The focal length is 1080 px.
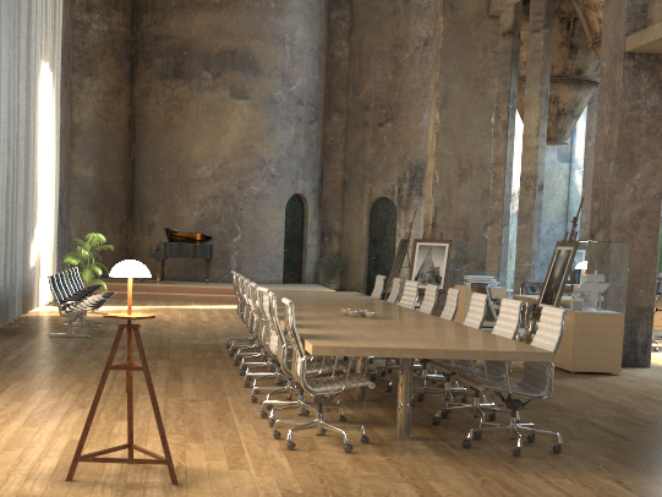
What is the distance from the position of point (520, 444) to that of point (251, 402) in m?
2.78

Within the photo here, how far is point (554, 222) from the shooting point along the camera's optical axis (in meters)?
29.6

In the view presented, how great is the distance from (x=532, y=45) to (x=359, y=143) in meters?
8.78

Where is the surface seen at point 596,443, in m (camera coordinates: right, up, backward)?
(1.98, -1.46, -8.14)

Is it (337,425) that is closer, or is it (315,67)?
(337,425)

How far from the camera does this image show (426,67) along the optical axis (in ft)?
89.3

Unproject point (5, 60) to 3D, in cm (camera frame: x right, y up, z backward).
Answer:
(-451, 260, -1482)

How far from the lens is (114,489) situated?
19.3 ft

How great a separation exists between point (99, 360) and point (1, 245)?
3692mm

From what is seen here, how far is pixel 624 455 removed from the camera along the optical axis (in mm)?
7703

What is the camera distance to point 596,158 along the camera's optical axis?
1432 cm

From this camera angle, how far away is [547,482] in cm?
667

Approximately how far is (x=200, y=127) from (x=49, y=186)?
6722 millimetres

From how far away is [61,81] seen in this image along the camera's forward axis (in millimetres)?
23737

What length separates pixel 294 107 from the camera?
27089 mm

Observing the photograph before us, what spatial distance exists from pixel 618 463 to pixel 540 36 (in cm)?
1360

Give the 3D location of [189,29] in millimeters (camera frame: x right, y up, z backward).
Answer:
(-3471, 5290, -26457)

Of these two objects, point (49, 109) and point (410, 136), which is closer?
point (49, 109)

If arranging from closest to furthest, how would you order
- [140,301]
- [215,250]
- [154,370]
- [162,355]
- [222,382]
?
1. [222,382]
2. [154,370]
3. [162,355]
4. [140,301]
5. [215,250]

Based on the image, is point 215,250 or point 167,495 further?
point 215,250

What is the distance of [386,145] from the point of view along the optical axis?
2758 cm

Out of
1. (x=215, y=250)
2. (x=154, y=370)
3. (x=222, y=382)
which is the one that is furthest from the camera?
(x=215, y=250)

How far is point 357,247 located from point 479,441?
20146 millimetres
